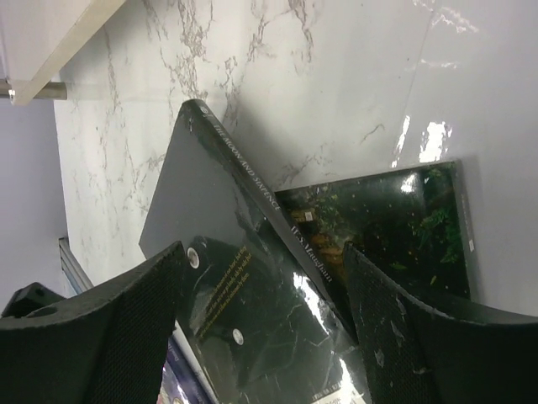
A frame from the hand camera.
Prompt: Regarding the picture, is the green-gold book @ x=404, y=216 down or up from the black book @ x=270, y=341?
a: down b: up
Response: b

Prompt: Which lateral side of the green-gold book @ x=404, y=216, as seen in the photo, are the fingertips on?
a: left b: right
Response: a

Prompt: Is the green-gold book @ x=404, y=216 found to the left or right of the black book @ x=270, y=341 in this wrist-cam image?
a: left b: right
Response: b

